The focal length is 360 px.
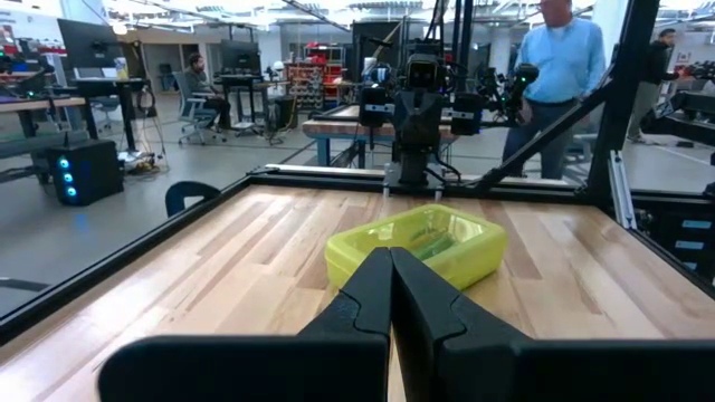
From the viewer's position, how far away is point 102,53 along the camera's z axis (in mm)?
3022

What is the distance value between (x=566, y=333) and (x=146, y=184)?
349.1cm

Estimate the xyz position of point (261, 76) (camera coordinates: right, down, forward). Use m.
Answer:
(-1.183, -1.534, 4.338)

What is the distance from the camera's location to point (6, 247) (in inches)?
83.09

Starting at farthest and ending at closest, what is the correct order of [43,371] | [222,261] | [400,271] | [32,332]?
[222,261] → [32,332] → [43,371] → [400,271]

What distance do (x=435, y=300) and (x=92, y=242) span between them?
2.667 metres

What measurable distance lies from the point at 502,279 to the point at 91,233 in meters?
2.638

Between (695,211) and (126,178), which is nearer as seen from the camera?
(695,211)

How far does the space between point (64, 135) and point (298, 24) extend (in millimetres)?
2705

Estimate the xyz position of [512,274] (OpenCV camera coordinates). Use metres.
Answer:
(0.185, 0.086, 0.440)

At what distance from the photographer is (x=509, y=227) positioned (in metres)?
0.561

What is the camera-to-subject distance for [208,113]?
4.353 metres

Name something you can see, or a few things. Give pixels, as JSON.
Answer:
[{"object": "blue shirt", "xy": [566, 56]}]

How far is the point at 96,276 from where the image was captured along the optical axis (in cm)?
43.1

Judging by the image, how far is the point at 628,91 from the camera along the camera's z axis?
0.636 m

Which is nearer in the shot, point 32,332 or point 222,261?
point 32,332

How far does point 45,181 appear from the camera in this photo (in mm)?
3144

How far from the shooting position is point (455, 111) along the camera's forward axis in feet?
1.851
